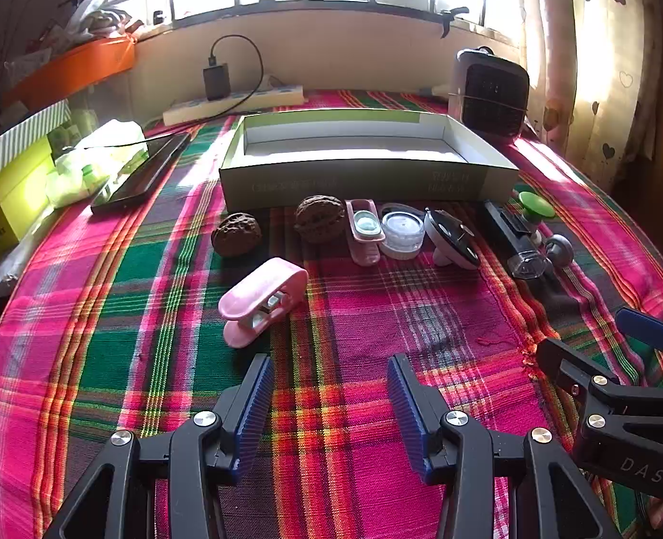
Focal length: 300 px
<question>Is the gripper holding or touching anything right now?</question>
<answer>No, its jaws are open and nothing is between them.</answer>
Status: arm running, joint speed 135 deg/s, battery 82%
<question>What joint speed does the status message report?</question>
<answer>135 deg/s</answer>
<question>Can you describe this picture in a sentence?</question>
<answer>A black two-fingered gripper faces a table covered in bright plaid cloth, with a pink clip, two walnut-like objects, an open box and other small items on it.</answer>
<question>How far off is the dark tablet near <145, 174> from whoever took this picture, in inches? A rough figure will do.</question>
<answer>~10 inches</answer>
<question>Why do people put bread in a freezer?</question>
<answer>Freezing keeps bread from going mouldy or stale for much longer.</answer>
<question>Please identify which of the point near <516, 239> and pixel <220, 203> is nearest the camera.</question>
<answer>the point near <516, 239></answer>
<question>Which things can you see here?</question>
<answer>Pink clip, walnut-like objects, shallow box, small containers, phone-like device, charger, plaid cloth, curtain, gripper</answer>
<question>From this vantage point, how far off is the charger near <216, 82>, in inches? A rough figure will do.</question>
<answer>~16 inches</answer>
